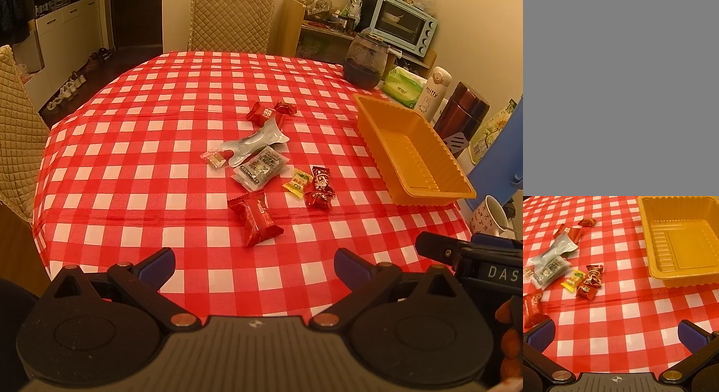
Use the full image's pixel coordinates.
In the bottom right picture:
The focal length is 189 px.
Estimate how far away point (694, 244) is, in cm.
39.8
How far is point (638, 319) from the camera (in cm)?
29.5
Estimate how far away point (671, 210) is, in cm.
44.9
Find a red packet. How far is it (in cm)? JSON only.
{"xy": [532, 309], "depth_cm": 30.1}
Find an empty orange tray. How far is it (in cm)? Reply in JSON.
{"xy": [705, 276], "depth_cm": 28.4}
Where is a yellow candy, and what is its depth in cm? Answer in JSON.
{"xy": [573, 280], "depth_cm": 35.3}
